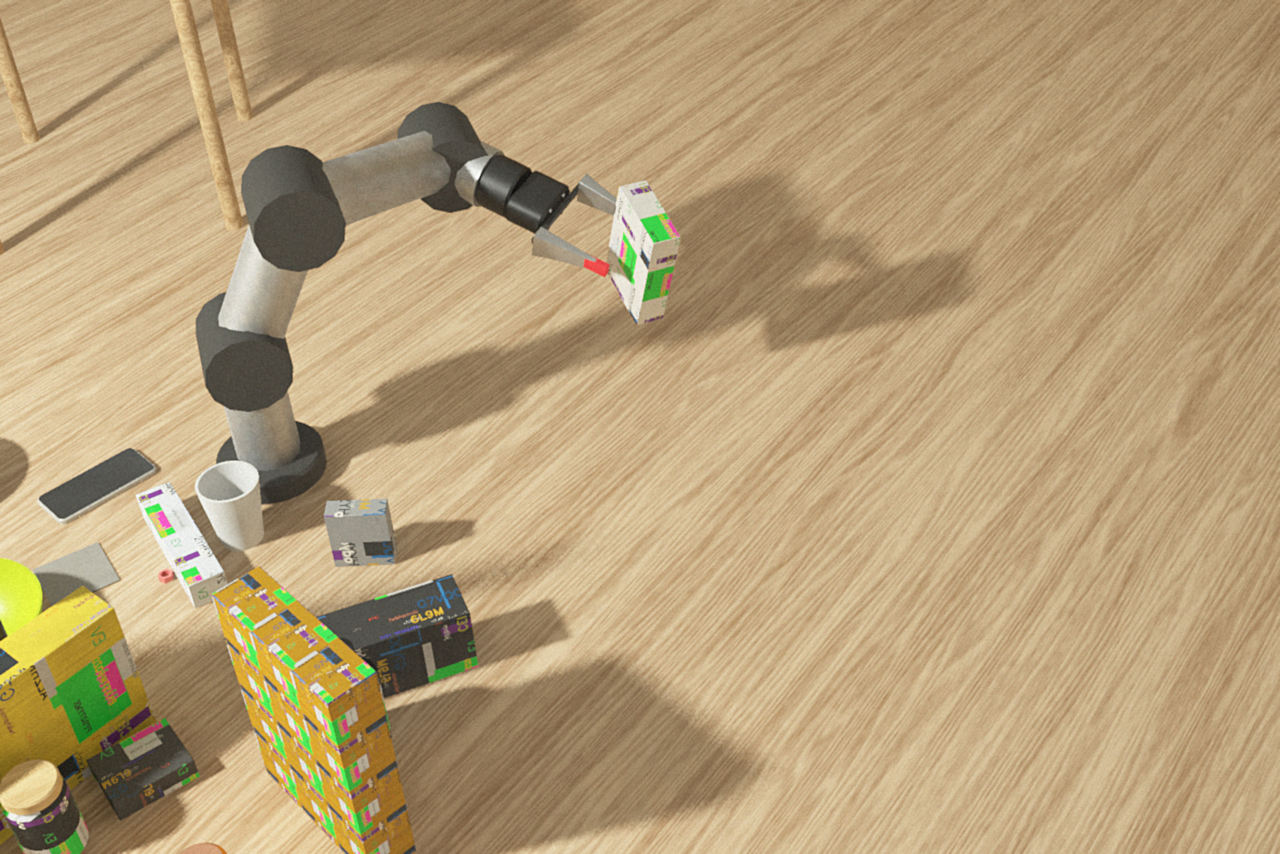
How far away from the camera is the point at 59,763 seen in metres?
1.545

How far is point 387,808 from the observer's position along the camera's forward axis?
143.1 centimetres

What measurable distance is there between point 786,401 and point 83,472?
3.078 ft

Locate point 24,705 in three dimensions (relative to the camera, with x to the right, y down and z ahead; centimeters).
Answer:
(-60.9, 27.6, 147.7)

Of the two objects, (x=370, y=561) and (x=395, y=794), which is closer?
(x=395, y=794)

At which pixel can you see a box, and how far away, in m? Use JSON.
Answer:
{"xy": [642, 252], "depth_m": 1.869}

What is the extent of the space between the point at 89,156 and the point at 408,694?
1440 mm

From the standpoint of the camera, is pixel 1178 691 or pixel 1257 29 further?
pixel 1257 29

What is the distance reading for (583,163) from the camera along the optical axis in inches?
100.63

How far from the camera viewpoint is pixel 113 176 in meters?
2.579

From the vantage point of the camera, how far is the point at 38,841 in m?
1.464

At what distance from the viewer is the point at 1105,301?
7.180 ft

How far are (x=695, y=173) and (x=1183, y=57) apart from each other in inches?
39.04

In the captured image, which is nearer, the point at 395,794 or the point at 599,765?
the point at 395,794

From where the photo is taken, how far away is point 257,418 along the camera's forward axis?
185.5 cm

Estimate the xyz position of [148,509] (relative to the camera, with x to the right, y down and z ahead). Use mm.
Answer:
(-610, 102, 1854)

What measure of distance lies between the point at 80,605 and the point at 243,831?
28.5 cm

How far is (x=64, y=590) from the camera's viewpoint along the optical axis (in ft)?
5.905

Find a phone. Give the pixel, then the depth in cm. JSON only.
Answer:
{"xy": [96, 485], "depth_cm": 193.8}
